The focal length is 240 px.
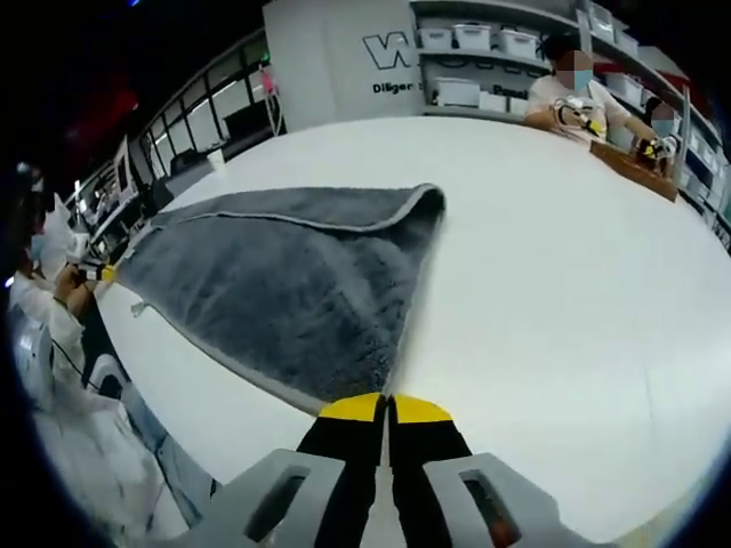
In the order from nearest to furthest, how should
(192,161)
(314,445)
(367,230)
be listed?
(314,445)
(367,230)
(192,161)

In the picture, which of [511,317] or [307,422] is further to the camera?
[511,317]

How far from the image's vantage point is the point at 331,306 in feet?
0.561

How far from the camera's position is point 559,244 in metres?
0.197

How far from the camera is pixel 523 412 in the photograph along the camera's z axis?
105 mm

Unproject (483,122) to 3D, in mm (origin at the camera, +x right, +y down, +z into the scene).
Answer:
(404, -627, 723)

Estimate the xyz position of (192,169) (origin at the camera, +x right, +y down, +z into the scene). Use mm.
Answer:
(-2034, -1247, 1819)

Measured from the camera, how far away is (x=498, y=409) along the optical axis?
11.1 centimetres

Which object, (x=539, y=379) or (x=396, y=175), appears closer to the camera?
(x=539, y=379)

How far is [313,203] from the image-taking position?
29.7 cm

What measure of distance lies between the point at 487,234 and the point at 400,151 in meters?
0.333

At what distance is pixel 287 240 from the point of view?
0.814 ft

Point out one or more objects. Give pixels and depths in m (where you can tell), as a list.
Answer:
- towel [286, 297]: 0.186 m
- person [571, 97]

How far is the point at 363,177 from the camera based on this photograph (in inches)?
14.20

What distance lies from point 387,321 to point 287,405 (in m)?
0.085

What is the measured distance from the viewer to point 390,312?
0.526 ft

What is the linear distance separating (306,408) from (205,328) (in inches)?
5.11

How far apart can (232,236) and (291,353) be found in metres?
0.225
